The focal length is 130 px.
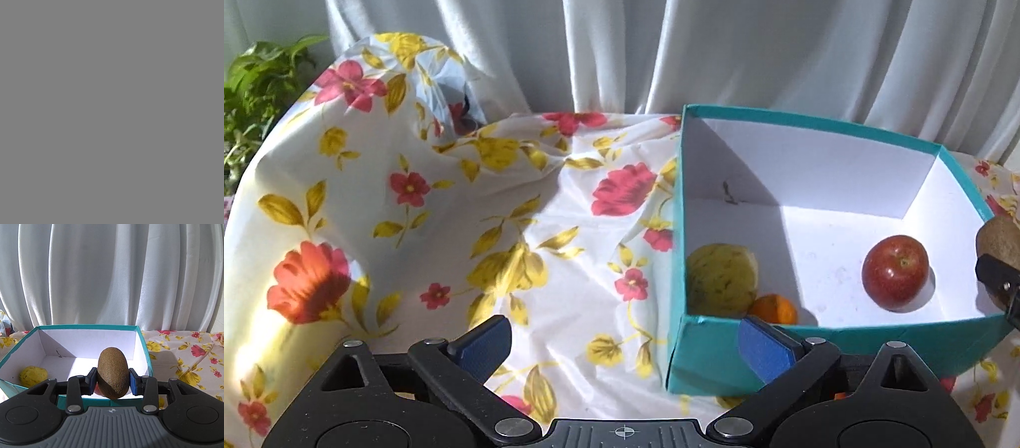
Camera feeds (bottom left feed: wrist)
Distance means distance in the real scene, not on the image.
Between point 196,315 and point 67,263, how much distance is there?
1.919ft

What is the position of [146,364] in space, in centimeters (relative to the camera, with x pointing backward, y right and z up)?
(-21.0, 5.9, -4.8)

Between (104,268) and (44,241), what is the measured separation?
0.255m

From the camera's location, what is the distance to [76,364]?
34.7 cm

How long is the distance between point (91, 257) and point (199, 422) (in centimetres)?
47.8

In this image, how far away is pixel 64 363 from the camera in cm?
35.2

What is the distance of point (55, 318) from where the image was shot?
0.476 meters

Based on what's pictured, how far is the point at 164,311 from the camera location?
482 mm

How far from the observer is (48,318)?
0.487 m

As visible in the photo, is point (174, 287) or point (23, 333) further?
point (23, 333)

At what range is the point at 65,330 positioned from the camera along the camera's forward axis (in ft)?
1.088

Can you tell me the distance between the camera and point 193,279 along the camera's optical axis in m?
0.403

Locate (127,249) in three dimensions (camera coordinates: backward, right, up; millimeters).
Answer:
(-365, 54, 295)

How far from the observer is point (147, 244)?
0.357 m

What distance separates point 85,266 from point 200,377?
1.661 feet

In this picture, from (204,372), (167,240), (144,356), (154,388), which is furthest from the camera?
(167,240)

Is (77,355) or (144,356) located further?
(77,355)

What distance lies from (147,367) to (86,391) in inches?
5.30

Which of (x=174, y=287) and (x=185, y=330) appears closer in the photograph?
(x=174, y=287)

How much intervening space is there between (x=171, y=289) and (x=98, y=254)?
0.971 feet

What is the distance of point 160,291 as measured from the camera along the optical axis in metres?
0.437

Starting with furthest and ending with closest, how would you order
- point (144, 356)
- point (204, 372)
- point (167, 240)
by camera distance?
1. point (167, 240)
2. point (204, 372)
3. point (144, 356)

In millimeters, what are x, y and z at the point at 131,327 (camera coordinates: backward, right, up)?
(-314, 48, 21)
